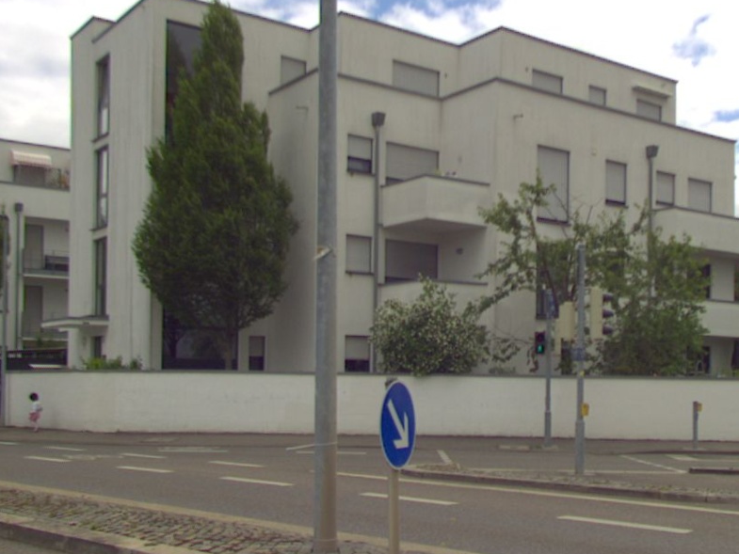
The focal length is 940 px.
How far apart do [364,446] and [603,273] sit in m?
9.36

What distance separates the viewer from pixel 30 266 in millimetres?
45557

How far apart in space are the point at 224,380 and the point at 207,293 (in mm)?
2277

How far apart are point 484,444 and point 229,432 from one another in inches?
264

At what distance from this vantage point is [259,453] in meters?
19.8

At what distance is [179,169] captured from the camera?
1017 inches

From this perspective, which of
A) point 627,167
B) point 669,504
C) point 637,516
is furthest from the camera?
point 627,167

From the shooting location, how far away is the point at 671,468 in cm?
1699

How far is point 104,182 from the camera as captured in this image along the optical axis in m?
32.1

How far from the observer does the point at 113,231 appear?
2983 cm

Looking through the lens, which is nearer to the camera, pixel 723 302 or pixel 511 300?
pixel 511 300

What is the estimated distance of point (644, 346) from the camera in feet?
83.4

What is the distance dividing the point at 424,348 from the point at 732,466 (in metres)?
8.50

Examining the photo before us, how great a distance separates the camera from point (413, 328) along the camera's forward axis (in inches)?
949

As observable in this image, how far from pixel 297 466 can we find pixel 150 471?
108 inches

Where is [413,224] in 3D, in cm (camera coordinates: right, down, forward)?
(130, -146, 2740)

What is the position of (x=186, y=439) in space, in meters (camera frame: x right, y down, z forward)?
(-4.48, 3.91, 23.10)

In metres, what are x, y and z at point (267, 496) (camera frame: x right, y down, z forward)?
(-1.28, 2.71, 11.85)

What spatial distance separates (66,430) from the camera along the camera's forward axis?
83.9 feet

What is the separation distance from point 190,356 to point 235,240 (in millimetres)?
5629

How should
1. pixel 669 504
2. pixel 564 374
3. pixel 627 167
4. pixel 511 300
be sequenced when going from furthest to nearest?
pixel 627 167, pixel 511 300, pixel 564 374, pixel 669 504

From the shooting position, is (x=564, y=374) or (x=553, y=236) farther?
(x=553, y=236)

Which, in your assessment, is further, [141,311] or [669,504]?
[141,311]
